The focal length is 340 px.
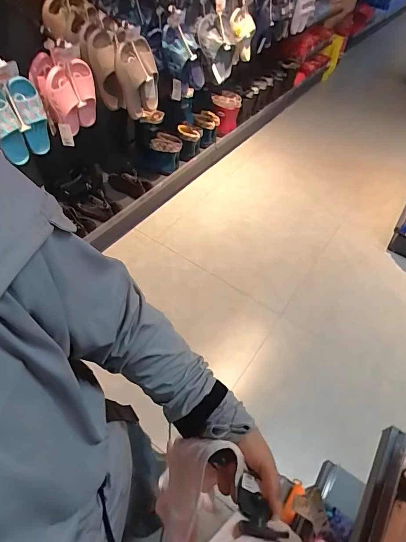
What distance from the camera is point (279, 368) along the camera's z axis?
1694 mm

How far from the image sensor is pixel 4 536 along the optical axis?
0.214m

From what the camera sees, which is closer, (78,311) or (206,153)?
(78,311)

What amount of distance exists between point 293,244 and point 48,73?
5.081ft

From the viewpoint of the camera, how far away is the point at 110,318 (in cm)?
37.0

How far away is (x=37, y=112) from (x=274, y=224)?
1509 millimetres

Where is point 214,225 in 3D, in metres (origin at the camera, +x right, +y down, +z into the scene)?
(0.071, -0.286, 2.188)

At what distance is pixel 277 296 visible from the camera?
6.134 ft

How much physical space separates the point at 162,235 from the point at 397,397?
1496mm

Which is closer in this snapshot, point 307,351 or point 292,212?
point 307,351

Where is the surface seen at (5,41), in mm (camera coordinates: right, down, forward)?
(-731, -848, 1274)

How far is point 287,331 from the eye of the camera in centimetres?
175.2

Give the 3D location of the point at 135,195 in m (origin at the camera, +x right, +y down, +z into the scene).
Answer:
(-0.396, -0.445, 2.025)

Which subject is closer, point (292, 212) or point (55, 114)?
point (55, 114)

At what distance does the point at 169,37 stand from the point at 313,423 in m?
1.941

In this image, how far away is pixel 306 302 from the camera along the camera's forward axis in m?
1.862

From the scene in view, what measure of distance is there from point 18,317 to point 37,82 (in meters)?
1.336

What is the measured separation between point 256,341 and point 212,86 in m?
1.654

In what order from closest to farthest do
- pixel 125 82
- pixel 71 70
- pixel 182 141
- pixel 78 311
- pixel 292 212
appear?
pixel 78 311 → pixel 71 70 → pixel 125 82 → pixel 182 141 → pixel 292 212

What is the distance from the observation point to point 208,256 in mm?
2015

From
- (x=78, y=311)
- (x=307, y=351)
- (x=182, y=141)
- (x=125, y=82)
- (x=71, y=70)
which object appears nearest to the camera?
(x=78, y=311)

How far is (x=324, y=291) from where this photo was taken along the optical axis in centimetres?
193.1

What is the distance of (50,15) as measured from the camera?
1.456 m
